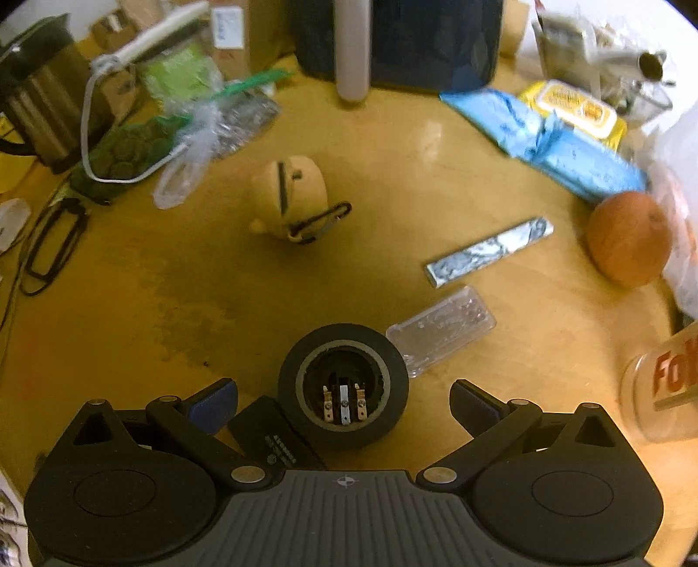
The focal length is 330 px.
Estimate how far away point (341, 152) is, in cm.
27.8
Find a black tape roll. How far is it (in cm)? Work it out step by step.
Location: (354, 351)
Opposite edges: (279, 375), (407, 396)
Apparent size = sqrt((407 - 279)^2 + (396 - 375)^2) = 130 px
Physical size: about 7.2 cm
Depth = focal length * physical size / apparent size = 330 * 7.2 / 130 = 18.3 cm
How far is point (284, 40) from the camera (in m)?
0.358
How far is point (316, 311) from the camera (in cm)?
21.5
